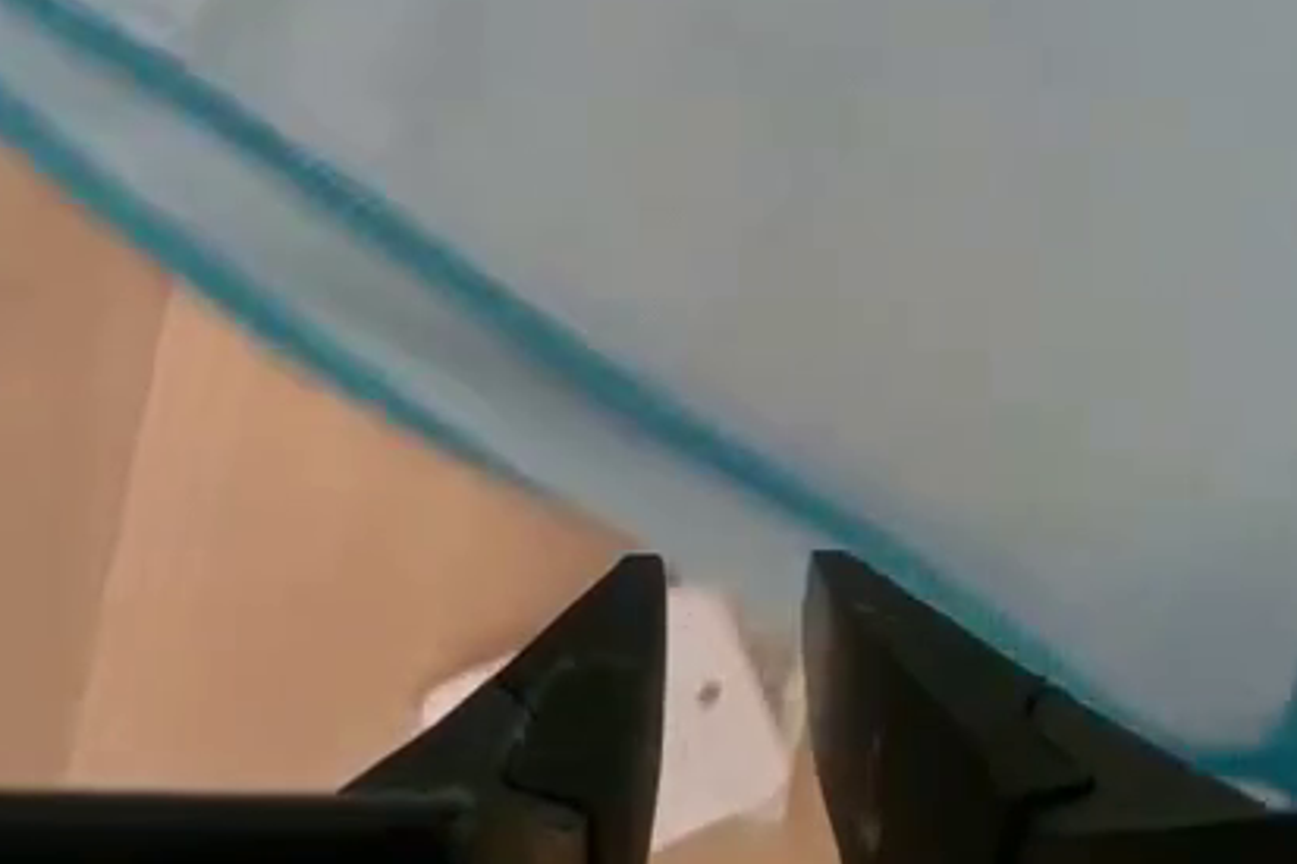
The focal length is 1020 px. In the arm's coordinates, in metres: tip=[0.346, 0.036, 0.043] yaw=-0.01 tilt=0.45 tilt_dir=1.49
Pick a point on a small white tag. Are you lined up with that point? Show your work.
Small white tag: pixel (701, 711)
Going straight down, the gripper lands at: (703, 574)
Error right in the image ≈ -0.001 m
Error up in the image ≈ -0.021 m
Image right, in the arm's axes = (cos(yaw), sin(yaw)) = (cos(-0.01), sin(-0.01)) = (1.000, -0.010)
Image up, in the arm's axes = (-sin(yaw), cos(yaw)) = (0.010, 1.000)
Move = error right × image right + error up × image up = -0.001 × (1.000, -0.010) + (-0.021) × (0.010, 1.000) = (-0.001, -0.021) m
Target = tip + move = (0.346, 0.036) + (-0.001, -0.021) = (0.345, 0.015) m
Distance to move = √((-0.001)² + (-0.021)²) = 0.021 m
Lined up (within 0.02 m)? 0.021 ≥ 0.02, so no
